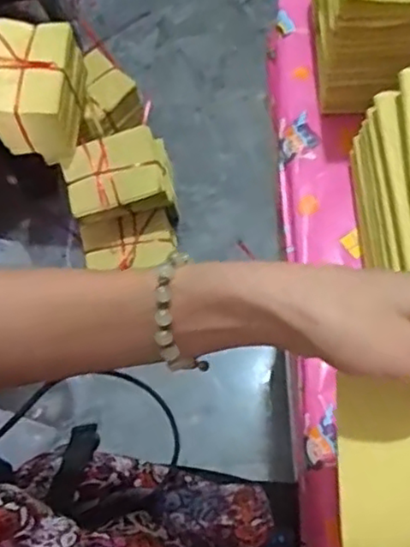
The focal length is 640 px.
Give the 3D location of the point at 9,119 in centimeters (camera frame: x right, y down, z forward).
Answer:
(-29.5, -22.9, 106.7)

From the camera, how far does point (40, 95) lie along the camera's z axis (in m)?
1.065

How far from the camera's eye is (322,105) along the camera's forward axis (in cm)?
54.0

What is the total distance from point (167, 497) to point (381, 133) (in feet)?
1.151

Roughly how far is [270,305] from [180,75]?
1.308m

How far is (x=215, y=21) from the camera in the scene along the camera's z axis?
1.519m

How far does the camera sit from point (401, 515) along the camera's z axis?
0.282 m

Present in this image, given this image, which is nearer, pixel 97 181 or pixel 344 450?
pixel 344 450

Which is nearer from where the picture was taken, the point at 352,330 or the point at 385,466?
the point at 352,330

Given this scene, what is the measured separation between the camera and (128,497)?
1.735 feet

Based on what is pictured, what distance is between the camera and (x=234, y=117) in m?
1.472

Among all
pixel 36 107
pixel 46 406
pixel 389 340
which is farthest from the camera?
pixel 46 406

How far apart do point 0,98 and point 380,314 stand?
3.028 feet

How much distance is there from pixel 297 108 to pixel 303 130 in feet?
0.104

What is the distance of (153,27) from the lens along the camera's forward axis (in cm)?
151.9

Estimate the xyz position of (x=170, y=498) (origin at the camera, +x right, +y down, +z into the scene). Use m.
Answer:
(-0.031, 0.201, 0.558)

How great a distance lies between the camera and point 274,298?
0.274 meters

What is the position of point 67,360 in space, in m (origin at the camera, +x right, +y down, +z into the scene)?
(-0.071, 0.046, 0.341)

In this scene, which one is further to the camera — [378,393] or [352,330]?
[378,393]

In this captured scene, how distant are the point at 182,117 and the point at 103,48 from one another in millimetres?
234

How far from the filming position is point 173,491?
56.4 centimetres

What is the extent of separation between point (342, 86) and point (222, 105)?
1006 mm

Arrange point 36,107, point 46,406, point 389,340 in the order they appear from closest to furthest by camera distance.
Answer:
point 389,340 < point 36,107 < point 46,406
